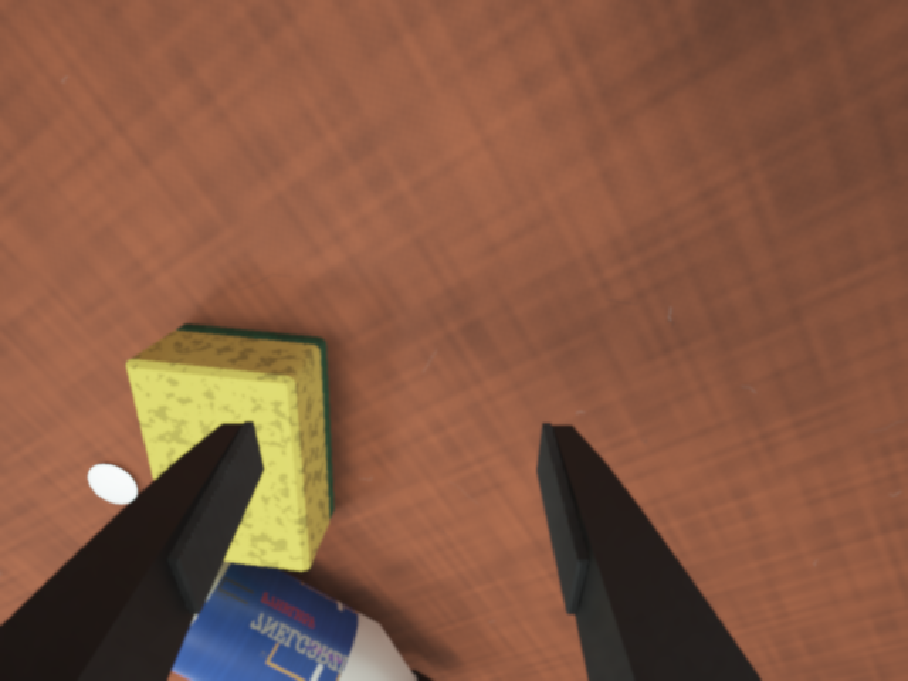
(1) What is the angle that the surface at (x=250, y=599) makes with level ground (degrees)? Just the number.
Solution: 79
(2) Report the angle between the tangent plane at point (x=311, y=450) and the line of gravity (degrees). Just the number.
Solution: 0
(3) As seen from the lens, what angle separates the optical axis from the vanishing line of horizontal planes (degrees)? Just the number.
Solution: 65
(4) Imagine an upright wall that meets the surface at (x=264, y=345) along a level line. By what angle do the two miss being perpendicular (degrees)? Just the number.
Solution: 88
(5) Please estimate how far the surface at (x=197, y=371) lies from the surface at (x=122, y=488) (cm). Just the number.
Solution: 11.2
